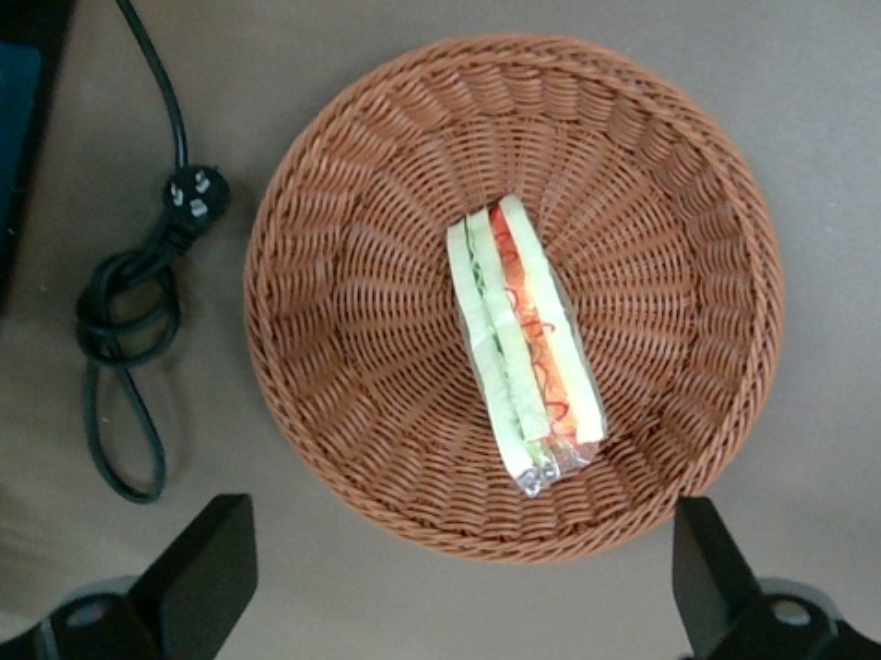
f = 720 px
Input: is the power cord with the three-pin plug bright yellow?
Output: no, the cord is a dark, blackish colour.
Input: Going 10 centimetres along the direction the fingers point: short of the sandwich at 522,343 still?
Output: Yes.
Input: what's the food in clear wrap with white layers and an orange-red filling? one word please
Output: sandwich
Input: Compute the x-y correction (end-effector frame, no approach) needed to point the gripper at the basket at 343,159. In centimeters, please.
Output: 8.5 centimetres left and 7.8 centimetres up.
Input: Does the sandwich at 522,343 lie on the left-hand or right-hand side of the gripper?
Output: I'm going with right.
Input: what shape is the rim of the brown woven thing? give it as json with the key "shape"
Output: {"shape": "round"}
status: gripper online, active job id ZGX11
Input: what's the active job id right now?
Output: the active job id is ZGX11.
